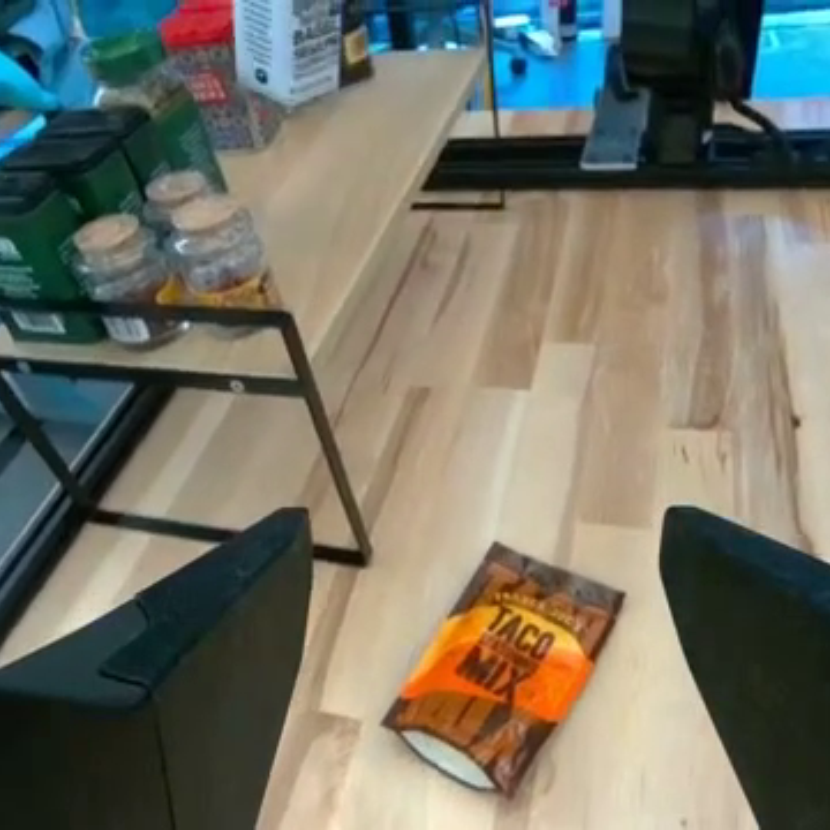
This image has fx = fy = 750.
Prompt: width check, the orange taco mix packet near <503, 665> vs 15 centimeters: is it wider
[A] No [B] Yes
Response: A

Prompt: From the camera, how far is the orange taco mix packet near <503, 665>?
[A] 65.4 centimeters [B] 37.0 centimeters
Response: B

